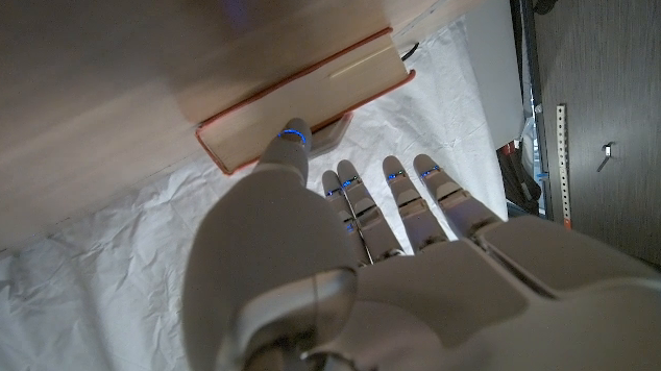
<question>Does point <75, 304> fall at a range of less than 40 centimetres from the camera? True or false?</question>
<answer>false</answer>
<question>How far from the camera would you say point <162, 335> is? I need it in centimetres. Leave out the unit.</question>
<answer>73.7</answer>
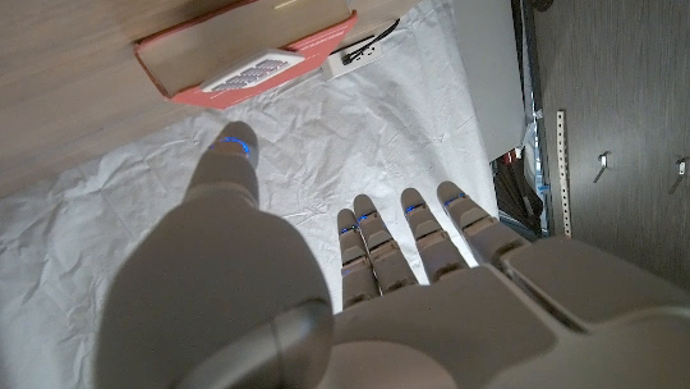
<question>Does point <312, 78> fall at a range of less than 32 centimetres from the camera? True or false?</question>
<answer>false</answer>
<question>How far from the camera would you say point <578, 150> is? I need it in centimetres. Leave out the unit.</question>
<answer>167.2</answer>
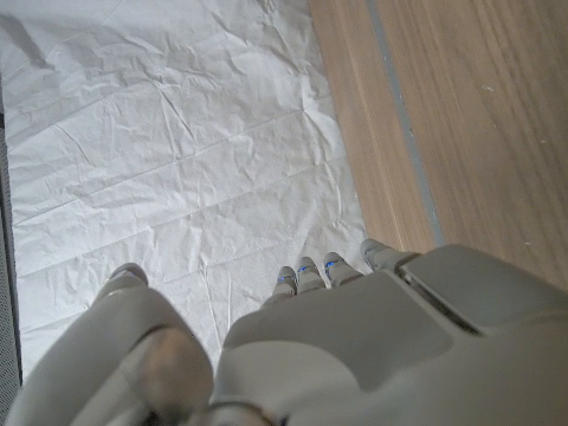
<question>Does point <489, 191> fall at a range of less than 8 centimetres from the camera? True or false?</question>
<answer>false</answer>
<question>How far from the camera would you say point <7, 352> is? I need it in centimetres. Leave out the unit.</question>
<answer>102.8</answer>
